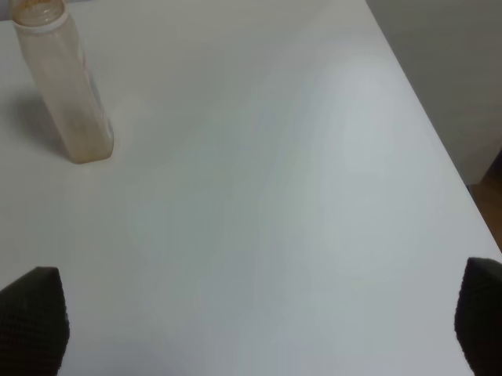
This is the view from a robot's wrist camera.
fingertip aim correction toward the bottle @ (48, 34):
Left 14.6 cm, up 4.1 cm.
end effector approach offset of the bottle:
27.9 cm.
